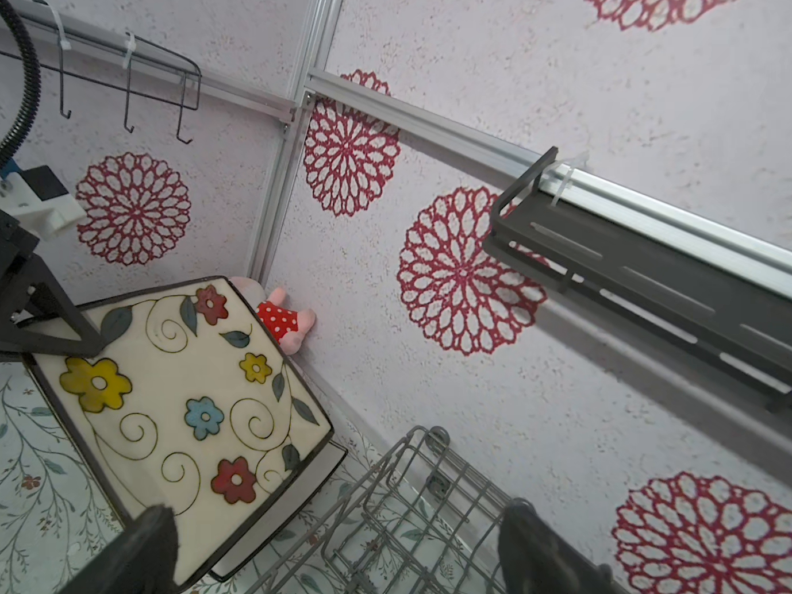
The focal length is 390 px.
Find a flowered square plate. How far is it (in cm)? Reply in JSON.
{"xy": [196, 424], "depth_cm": 32.1}
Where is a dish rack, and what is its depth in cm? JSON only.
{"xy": [407, 546], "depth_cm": 46.7}
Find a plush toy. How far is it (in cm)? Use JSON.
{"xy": [288, 326], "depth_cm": 67.8}
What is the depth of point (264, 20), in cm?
57.8
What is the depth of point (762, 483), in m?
0.351
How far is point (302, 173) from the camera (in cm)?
70.6
